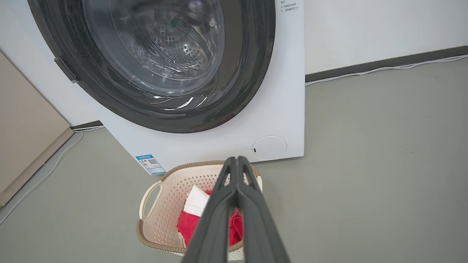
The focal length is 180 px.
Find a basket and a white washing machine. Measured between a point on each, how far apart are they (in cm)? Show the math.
Basket: at (156, 225), depth ≈ 47.5 cm
White washing machine: at (187, 65), depth ≈ 46.4 cm
Gap across the image ≈ 43.1 cm
Depth gap = 47.5 - 46.4 = 1.1 cm
Straight-line distance = √(gap across the image² + depth gap²) = √(43.1² + 1.1²) = 43.1 cm
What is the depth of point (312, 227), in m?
0.48
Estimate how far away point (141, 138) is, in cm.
61.7
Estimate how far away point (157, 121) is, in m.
0.52
